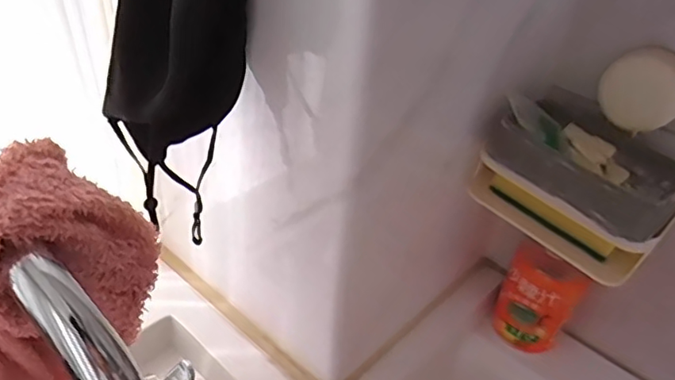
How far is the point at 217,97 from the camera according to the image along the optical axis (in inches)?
13.61

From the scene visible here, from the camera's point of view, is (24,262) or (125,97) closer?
(24,262)

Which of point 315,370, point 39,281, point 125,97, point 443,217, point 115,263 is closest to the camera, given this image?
point 39,281

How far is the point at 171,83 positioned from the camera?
0.303 meters

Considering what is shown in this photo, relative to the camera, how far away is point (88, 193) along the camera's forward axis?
23.1cm

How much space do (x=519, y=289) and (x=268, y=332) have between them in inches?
8.86

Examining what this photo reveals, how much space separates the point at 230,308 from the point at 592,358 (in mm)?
343

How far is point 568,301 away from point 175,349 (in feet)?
1.157

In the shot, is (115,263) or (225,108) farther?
(225,108)

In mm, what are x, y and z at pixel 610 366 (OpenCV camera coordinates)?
(251, 163, 533)

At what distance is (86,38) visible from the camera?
0.418 metres

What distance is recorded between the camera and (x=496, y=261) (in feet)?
1.924

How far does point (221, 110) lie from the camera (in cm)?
35.8

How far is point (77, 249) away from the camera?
231 millimetres

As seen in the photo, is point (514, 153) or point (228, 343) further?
point (228, 343)

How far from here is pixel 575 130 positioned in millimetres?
438

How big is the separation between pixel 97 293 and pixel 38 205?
0.059 m

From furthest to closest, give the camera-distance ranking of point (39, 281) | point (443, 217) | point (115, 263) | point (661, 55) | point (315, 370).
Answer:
1. point (443, 217)
2. point (315, 370)
3. point (661, 55)
4. point (115, 263)
5. point (39, 281)

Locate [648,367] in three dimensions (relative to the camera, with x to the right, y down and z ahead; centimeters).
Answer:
(27.3, 15.7, 51.2)

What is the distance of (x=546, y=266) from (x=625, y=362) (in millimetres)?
137

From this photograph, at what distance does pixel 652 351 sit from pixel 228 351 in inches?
14.52

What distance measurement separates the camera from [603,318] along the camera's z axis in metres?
0.521

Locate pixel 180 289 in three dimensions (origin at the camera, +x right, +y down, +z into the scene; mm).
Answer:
(-155, 99, 547)
